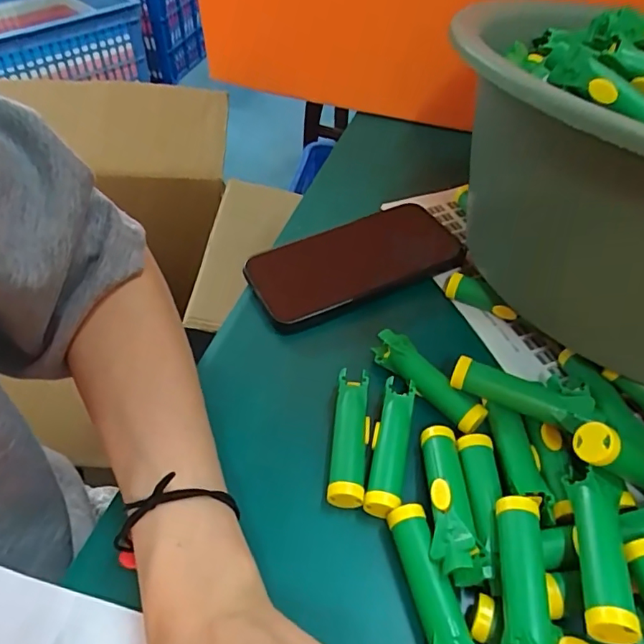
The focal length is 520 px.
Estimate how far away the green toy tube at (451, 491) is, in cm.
26.7
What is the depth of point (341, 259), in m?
0.395
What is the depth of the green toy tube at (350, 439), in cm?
29.8
